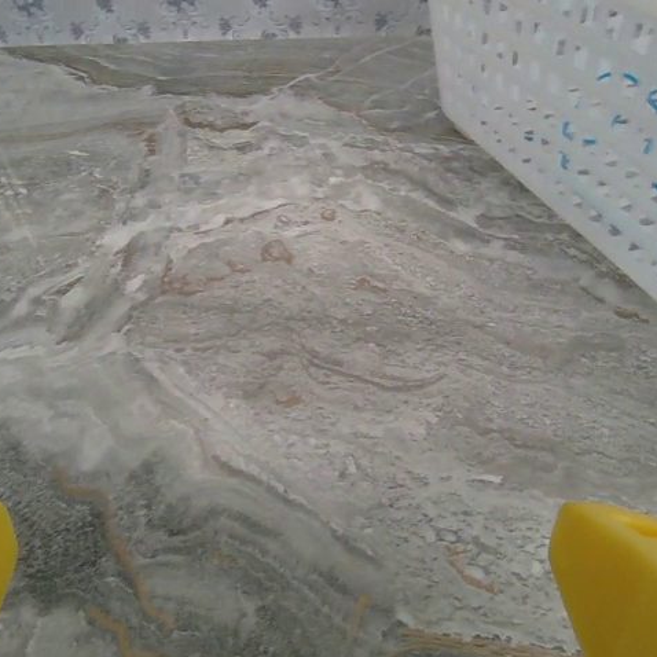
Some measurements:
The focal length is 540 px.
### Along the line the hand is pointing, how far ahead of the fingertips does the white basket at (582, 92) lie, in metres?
0.123

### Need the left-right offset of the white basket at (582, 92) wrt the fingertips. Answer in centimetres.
right by 9.8

